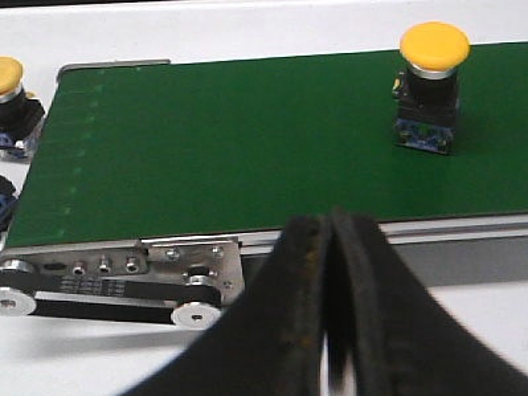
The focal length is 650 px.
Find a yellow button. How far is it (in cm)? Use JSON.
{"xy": [436, 45], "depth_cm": 35.4}
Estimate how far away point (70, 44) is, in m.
0.59
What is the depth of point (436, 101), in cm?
37.1
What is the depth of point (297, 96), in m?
0.44
